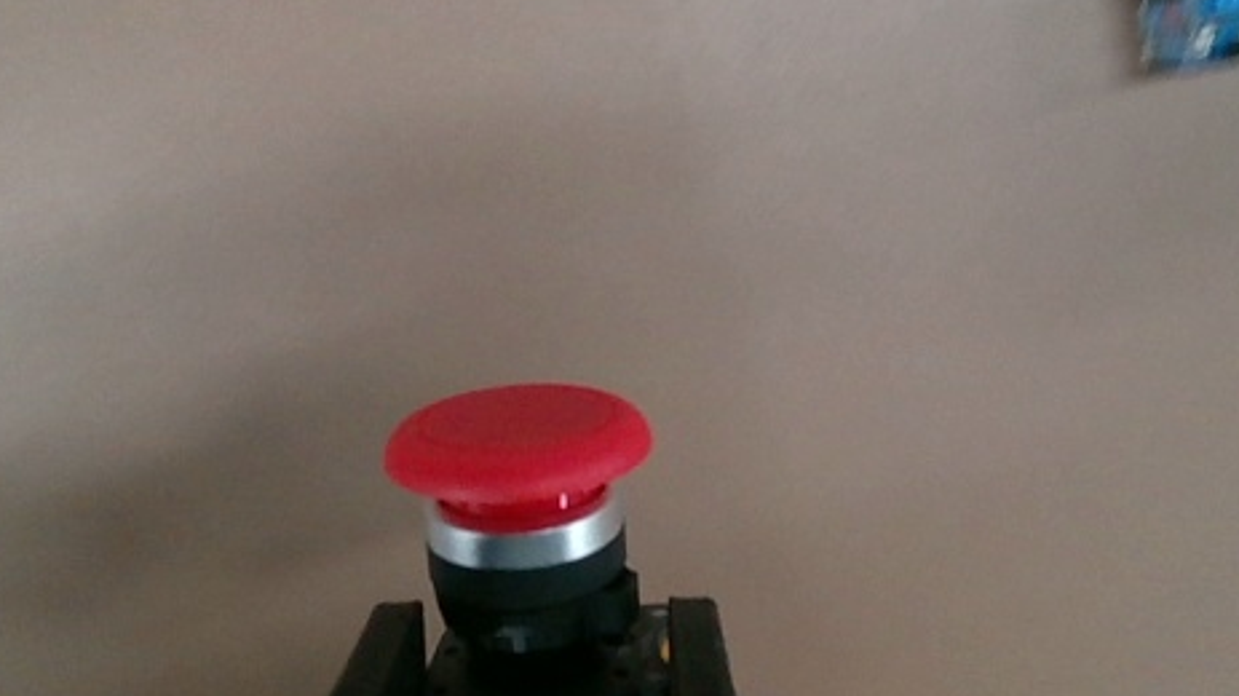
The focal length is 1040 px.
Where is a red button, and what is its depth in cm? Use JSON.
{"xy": [517, 459], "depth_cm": 14.0}
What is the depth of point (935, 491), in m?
0.409
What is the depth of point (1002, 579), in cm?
41.6
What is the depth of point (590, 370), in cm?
40.1
